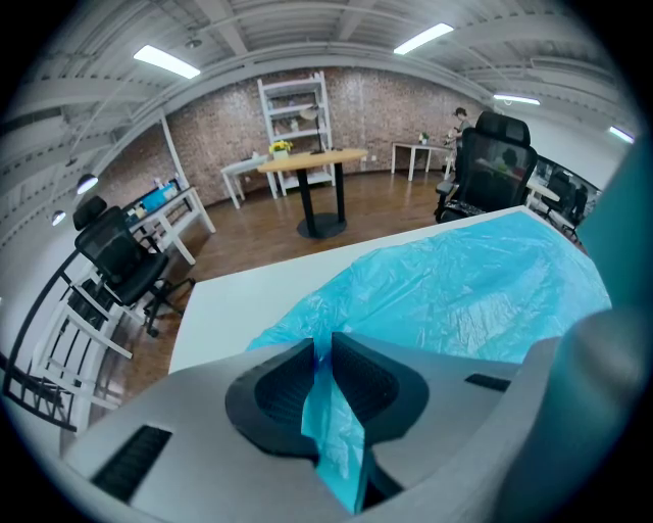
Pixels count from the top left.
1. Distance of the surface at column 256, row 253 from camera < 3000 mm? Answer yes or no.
yes
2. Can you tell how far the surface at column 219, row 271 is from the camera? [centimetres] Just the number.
136.8
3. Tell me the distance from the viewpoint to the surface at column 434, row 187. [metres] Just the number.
2.454
